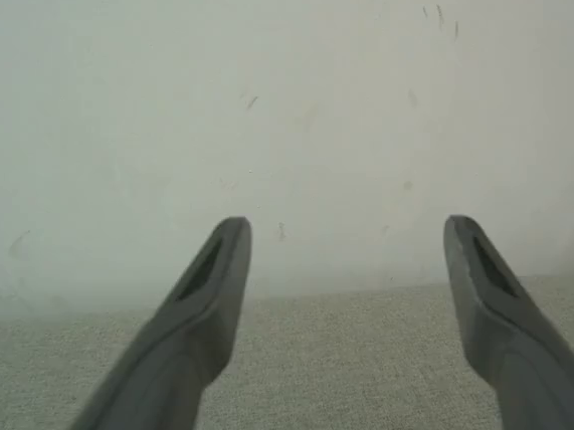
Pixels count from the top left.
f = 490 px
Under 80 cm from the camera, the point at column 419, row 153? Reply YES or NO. YES.
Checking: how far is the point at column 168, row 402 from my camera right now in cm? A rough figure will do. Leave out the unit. 7
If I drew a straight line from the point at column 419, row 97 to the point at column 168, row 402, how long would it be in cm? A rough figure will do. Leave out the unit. 41
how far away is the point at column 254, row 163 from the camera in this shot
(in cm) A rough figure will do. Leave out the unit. 45
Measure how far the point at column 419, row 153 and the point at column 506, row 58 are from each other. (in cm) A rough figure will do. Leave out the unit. 12
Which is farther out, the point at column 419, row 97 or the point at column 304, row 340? point at column 419, row 97
